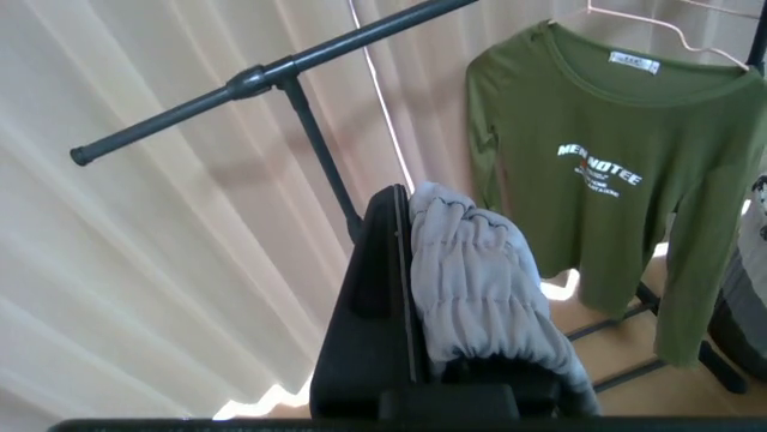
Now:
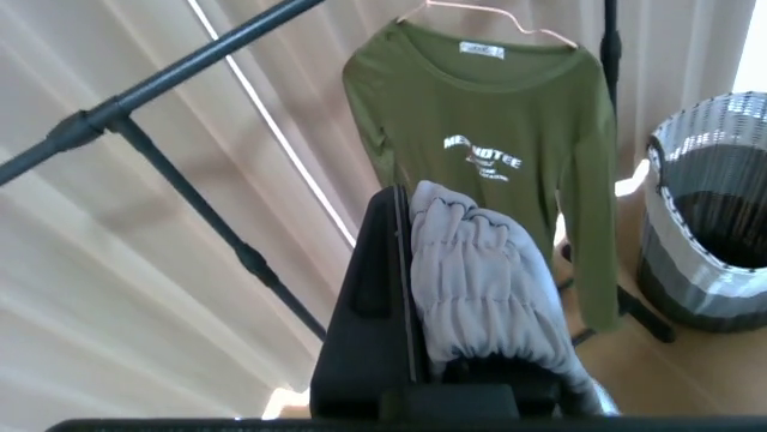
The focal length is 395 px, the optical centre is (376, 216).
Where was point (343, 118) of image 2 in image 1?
[447, 112]
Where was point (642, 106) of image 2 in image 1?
hidden
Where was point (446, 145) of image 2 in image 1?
[560, 152]
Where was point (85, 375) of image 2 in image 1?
[157, 318]
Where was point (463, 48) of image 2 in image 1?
[612, 58]
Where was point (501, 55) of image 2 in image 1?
[654, 70]
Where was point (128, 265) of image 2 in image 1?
[220, 222]
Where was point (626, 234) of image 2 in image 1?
hidden
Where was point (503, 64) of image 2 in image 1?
[654, 78]
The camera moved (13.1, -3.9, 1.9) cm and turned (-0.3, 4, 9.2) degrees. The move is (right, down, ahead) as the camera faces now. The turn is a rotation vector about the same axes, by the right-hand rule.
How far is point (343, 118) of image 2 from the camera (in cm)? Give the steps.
Same point in image 1: (447, 112)
Lens distortion: small
Without the rotation = (447, 112) rotated by (0.3, -4, -9.2) degrees = (402, 103)
Parallax in x = 402 - 343 = 59 px
Pixels from centre = 402 - 376 = 26 px
Depth = (focal length * move right - pixels from centre * move ahead) / parallax = (395 * 13.1 - 26 * 1.9) / 59 = (5174.5 - 49.4) / 59 = 5125.1 / 59 = 86.9 cm
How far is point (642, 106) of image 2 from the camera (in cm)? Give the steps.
Same point in image 1: hidden, so can't triangulate
Depth by eye ~ 121.6 cm
